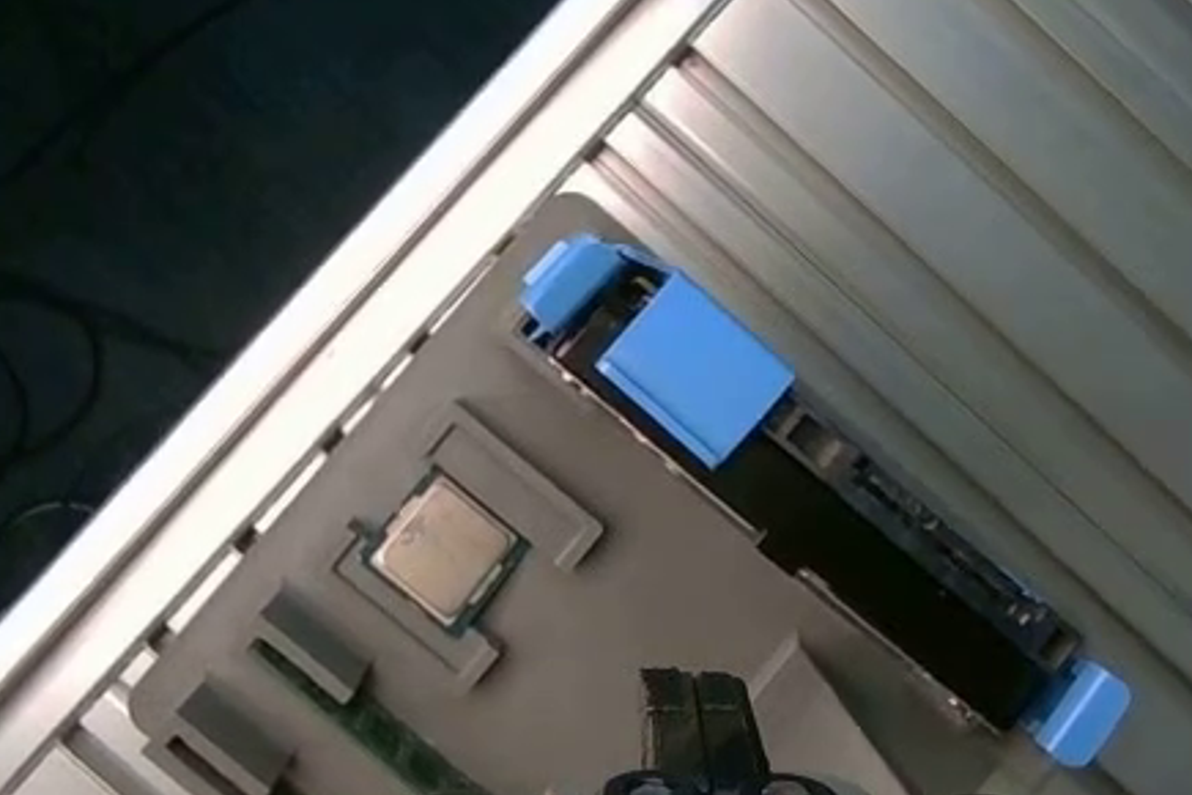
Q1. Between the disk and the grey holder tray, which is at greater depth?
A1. grey holder tray

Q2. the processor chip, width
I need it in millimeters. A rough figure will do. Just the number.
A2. 35

